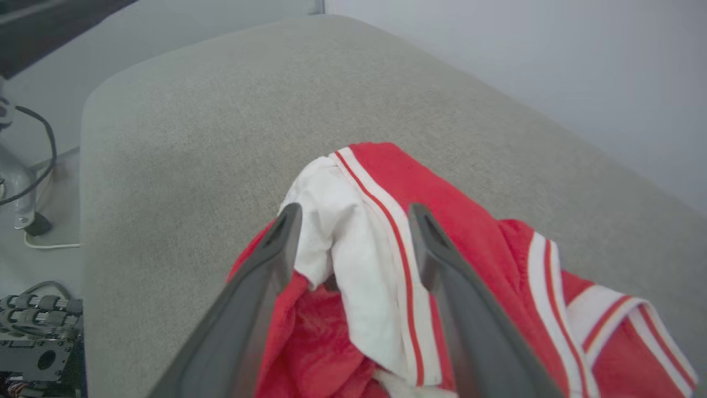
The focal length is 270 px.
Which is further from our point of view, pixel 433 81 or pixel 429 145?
pixel 433 81

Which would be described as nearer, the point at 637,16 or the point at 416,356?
the point at 416,356

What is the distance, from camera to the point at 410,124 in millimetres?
292

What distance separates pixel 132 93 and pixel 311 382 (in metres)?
0.442

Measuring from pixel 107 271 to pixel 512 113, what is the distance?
441 mm

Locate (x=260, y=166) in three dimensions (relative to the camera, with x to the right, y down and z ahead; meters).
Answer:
(-0.087, -0.028, 0.259)

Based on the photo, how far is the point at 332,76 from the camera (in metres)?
0.360

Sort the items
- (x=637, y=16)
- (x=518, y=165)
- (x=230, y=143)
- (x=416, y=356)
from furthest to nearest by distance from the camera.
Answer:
(x=637, y=16)
(x=230, y=143)
(x=518, y=165)
(x=416, y=356)

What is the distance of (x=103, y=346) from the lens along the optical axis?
182 millimetres

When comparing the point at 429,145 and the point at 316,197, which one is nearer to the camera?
the point at 316,197

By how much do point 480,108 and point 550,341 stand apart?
0.888 ft

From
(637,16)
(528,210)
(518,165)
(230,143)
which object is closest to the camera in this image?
(528,210)

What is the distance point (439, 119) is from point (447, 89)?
76mm

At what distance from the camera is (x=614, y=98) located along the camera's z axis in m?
0.373

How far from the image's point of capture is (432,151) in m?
0.265

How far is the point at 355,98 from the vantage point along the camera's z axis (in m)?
0.325

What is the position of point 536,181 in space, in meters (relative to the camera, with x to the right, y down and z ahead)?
(0.169, -0.013, 0.243)

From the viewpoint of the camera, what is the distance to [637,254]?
197 millimetres

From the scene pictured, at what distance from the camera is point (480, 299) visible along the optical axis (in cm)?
6.7

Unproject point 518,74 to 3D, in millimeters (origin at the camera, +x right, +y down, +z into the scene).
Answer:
(301, -217, 479)

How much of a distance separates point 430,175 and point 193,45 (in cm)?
49.2

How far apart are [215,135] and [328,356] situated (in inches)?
10.13

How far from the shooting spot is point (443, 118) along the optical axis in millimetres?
303
